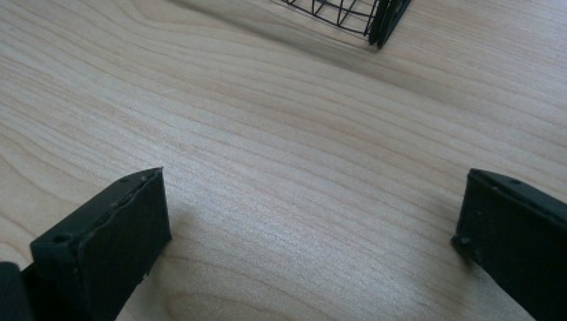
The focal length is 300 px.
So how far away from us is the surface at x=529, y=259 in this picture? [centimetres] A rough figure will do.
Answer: 6cm.
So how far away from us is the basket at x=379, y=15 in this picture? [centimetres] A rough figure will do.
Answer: 12cm.
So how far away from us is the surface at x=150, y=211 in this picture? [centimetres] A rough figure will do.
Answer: 7cm.
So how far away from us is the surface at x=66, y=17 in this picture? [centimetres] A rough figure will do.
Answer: 14cm.
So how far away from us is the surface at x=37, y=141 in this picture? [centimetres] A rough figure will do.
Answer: 11cm.
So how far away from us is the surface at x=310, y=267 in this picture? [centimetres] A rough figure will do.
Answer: 9cm.
